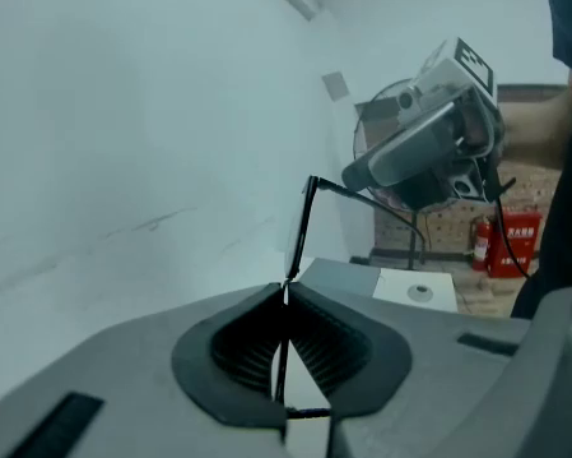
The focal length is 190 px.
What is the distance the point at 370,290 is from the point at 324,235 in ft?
2.34

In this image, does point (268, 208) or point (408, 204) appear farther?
point (268, 208)

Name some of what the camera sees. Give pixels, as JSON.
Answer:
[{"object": "glasses", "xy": [300, 227]}]

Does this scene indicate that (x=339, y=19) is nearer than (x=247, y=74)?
No

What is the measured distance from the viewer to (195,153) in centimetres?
44.9

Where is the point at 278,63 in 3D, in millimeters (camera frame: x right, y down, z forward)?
(-32, -765, 688)

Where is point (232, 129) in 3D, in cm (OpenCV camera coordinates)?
(-17.1, -31.0, 53.8)

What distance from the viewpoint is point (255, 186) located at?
654mm

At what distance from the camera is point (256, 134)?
631 mm

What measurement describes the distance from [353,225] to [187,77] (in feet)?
5.35

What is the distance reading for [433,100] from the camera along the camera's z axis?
5.32 inches

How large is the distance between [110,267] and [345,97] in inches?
64.77

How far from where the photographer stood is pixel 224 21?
0.41 metres

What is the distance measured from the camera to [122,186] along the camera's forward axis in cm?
31.8

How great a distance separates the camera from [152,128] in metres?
0.34

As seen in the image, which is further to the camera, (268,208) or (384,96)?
(384,96)

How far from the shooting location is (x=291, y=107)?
804mm

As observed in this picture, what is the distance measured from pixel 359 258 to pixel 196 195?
1681 millimetres
